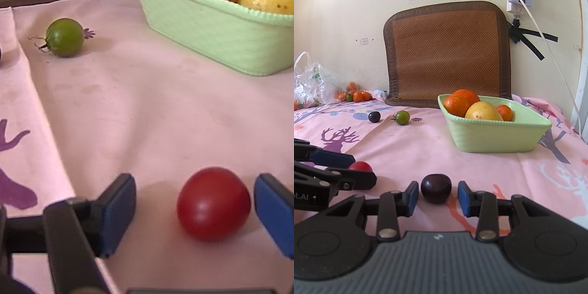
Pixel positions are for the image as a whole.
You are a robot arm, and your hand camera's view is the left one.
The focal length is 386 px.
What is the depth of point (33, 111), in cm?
20.6
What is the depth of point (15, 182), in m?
0.162
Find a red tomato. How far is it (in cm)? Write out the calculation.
Location: (214, 203)
Edges: (185, 233), (240, 178)
Apparent size = √((240 - 185)² + (233 - 178)²) = 78 px
Real size ≈ 3.2 cm
Depth = focal length · real size / apparent size = 386 · 3.2 / 78 = 15.8 cm
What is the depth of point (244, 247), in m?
0.153
